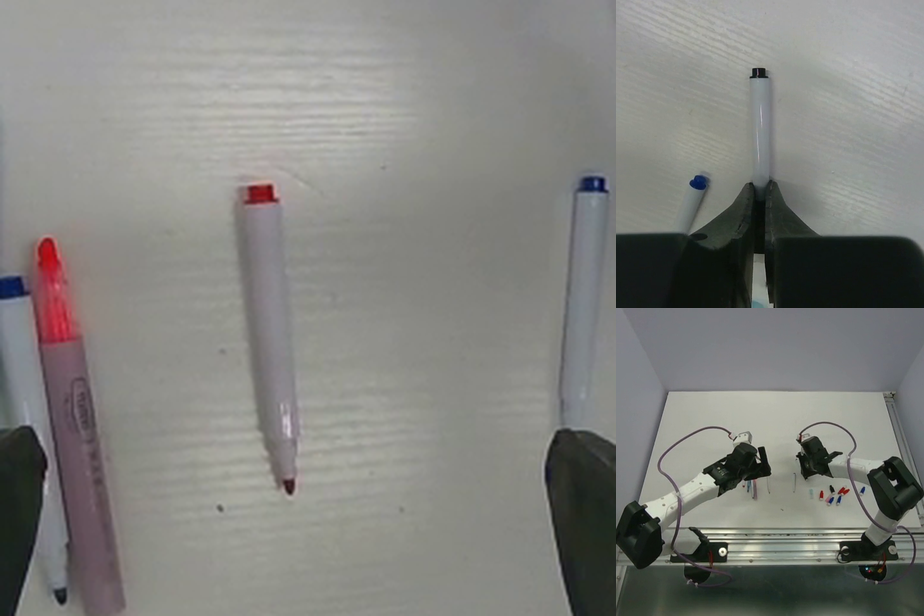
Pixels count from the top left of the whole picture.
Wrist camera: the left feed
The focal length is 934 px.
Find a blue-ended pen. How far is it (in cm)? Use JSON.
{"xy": [581, 295], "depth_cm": 29.7}
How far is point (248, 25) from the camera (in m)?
0.249
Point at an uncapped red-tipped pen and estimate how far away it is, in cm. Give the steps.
Position in the image: (265, 333)
Edges: (255, 183), (284, 491)
Span in the image = √((284 - 255)² + (491 - 183)²) = 309 px
Physical span ≈ 8.8 cm
Distance = focal length · physical span / span in the image = 934 · 8.8 / 309 = 26.6 cm
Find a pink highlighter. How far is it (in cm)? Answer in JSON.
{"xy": [72, 429], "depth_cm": 24.0}
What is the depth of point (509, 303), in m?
0.292
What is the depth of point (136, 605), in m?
0.260
